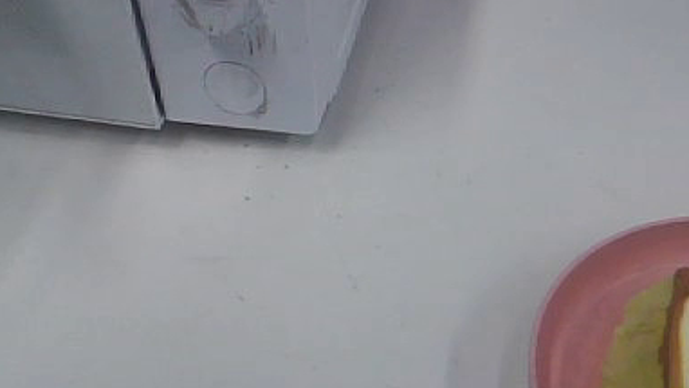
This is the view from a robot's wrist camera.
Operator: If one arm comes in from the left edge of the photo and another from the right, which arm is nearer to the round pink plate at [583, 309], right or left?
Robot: right
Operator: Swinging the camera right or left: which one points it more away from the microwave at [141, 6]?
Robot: right
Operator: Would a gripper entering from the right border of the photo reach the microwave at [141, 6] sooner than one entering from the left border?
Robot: no
